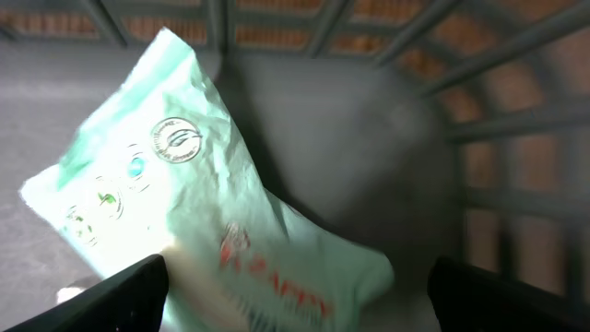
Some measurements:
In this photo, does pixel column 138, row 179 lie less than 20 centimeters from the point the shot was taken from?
yes
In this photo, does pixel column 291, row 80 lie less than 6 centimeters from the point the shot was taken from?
no
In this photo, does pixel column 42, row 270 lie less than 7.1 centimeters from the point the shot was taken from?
no
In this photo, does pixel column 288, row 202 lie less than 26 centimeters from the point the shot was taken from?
yes
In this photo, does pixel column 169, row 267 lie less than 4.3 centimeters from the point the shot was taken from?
no
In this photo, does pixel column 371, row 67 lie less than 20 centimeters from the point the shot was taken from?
yes
